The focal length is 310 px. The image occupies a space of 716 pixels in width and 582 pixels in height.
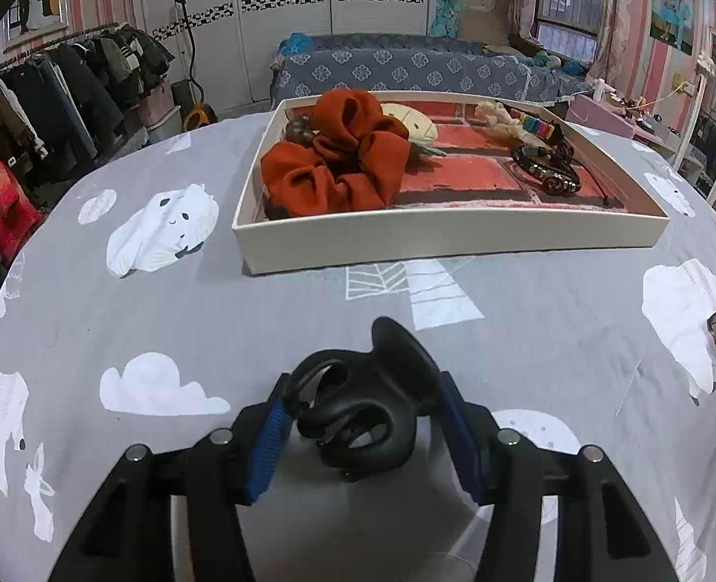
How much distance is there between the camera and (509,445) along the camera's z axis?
0.214 ft

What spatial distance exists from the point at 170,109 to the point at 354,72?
2.12m

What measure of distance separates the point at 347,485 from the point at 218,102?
3.66 m

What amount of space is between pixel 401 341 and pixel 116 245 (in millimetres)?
245

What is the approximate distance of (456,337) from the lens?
0.459 ft

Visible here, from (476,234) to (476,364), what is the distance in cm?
7.2

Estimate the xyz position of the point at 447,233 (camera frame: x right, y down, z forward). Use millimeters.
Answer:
(47, -31, 157)

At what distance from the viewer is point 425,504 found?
0.09 meters

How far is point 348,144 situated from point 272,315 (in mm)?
109

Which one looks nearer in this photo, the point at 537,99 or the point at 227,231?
the point at 227,231

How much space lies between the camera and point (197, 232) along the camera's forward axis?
19.7 cm

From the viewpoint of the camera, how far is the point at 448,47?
221.4 cm

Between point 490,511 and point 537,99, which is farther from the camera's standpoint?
point 537,99

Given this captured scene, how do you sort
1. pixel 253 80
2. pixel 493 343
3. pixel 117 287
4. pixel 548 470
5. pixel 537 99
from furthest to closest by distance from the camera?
pixel 253 80, pixel 537 99, pixel 117 287, pixel 493 343, pixel 548 470

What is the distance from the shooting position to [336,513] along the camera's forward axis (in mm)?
93

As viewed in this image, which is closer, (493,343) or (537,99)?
(493,343)

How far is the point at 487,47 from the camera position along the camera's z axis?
89.27 inches

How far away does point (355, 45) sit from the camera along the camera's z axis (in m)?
2.16

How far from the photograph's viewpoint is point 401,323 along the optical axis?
0.15 metres

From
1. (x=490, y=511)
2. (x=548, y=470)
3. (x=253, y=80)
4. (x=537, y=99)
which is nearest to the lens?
(x=548, y=470)

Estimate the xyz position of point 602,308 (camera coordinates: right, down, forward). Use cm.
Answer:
(15.0, 1.0, 14.4)

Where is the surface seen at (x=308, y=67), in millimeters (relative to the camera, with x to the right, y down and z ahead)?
(-226, -997, 1089)

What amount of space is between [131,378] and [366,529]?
0.14 m
